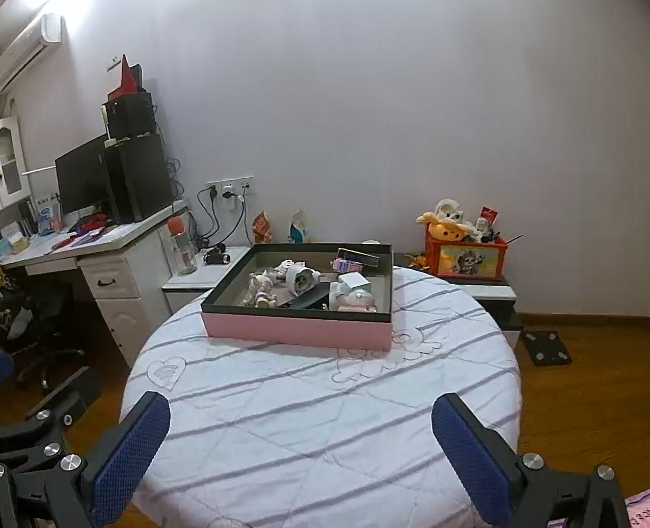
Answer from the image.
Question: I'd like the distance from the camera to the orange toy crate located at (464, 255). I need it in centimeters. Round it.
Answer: 117

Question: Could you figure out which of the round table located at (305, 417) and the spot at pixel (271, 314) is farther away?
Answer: spot at pixel (271, 314)

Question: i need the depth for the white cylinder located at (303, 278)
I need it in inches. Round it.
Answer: 22

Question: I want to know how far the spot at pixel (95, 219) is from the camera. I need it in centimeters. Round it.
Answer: 133

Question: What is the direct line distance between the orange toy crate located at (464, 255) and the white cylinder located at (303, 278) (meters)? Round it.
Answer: 0.87

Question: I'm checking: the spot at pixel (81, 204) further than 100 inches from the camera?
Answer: No

